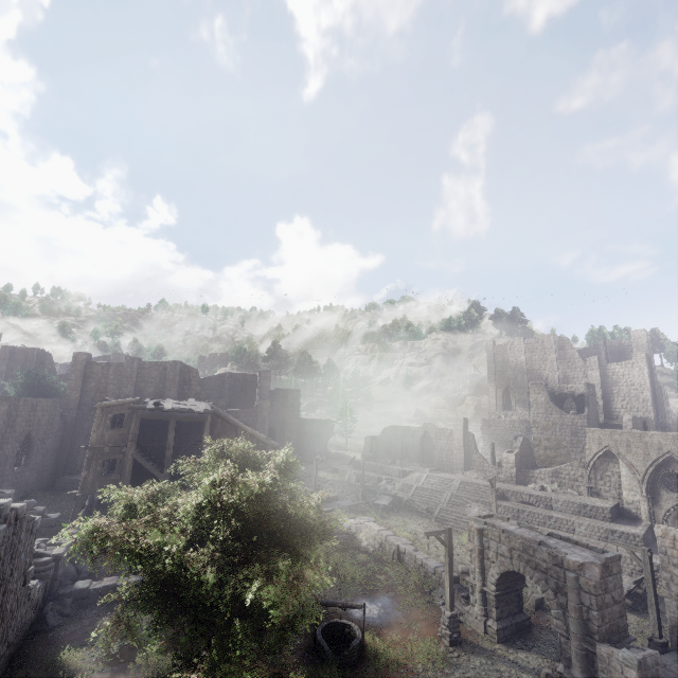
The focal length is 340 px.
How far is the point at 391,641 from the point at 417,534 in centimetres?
1327

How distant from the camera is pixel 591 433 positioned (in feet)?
100

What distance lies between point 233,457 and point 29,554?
348 inches

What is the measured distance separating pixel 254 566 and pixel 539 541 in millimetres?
13153

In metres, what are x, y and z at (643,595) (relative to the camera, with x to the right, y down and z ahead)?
(17.84, 15.05, 19.86)

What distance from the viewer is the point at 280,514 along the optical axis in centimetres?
1064

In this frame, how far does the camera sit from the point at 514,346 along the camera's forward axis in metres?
56.0

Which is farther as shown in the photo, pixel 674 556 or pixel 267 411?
pixel 267 411

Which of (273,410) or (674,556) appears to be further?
(273,410)

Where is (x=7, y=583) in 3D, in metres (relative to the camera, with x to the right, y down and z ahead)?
(-10.91, 8.05, 11.17)

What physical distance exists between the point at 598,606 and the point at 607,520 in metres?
17.8

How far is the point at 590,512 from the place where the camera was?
2697 cm

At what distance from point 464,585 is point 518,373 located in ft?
137

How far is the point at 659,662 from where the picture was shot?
11.6m

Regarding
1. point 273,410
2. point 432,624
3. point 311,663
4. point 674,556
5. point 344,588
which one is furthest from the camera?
point 273,410

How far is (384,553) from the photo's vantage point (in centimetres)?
2395

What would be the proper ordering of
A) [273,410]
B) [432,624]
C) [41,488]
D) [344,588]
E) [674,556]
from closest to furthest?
1. [674,556]
2. [432,624]
3. [344,588]
4. [41,488]
5. [273,410]

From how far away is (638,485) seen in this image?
90.0ft

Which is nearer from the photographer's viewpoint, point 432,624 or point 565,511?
point 432,624

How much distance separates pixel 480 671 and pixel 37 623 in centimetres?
1865

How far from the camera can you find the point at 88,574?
18.3m

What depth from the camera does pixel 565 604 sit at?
13656 mm

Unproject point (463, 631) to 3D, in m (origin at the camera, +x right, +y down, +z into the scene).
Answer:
(6.01, 14.14, 16.36)
